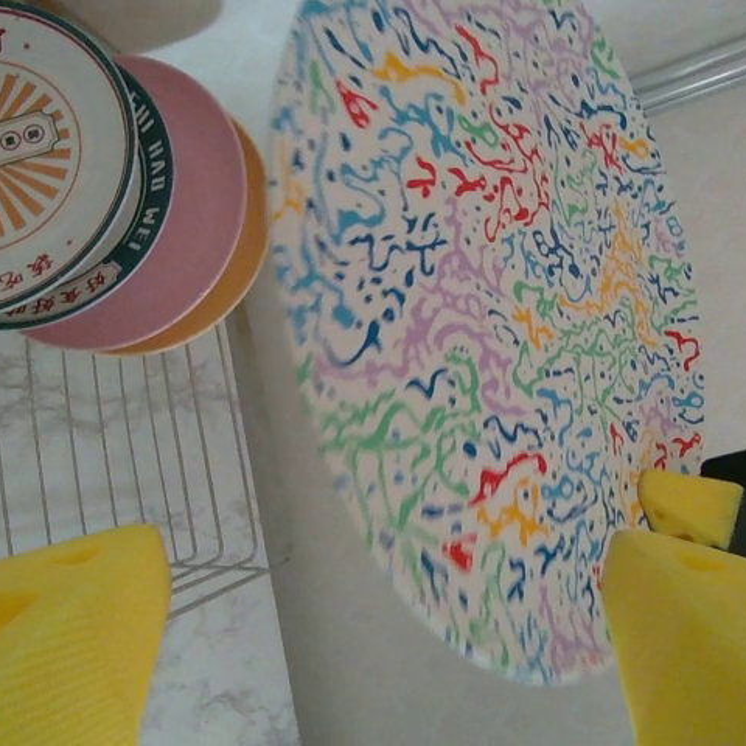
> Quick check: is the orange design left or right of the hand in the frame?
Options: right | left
left
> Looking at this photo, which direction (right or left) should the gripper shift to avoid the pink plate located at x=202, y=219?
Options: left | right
right
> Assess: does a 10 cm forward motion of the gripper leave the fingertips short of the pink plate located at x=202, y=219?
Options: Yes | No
Yes
